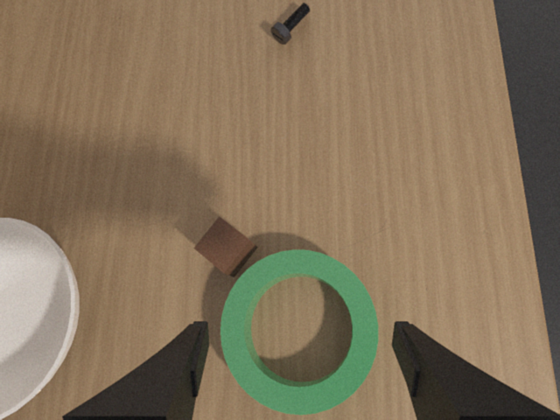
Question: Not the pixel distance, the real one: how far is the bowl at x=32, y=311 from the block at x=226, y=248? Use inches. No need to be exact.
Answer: Approximately 7 inches.

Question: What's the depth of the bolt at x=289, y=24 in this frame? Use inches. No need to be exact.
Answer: It's 14 inches away.

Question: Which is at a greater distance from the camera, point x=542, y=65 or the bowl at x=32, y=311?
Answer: I think point x=542, y=65.

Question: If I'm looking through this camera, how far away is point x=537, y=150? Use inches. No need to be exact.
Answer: About 41 inches.

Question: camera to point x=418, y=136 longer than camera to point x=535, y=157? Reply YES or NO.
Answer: NO

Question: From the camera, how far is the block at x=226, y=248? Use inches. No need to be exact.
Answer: Approximately 12 inches.

